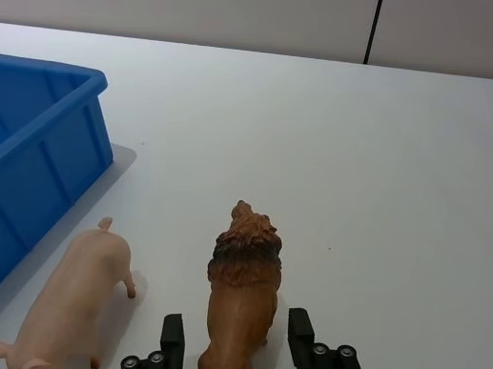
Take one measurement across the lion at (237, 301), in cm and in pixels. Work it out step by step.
Physical size ≈ 3.0 cm
Endpoints: (209, 299), (277, 306)
Size in pixels = √((277 − 209)² + (306 − 299)²) = 68 px
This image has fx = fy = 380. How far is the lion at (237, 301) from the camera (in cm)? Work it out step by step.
Depth = focal length × physical size ÷ size in pixels = 380 × 3.0 ÷ 68 = 16.8 cm
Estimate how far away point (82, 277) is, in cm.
17.5
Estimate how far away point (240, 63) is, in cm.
42.4
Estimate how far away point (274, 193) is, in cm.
27.8
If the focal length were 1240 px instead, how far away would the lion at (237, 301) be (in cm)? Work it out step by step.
Depth = focal length × physical size ÷ size in pixels = 1240 × 3.0 ÷ 68 = 54.7 cm
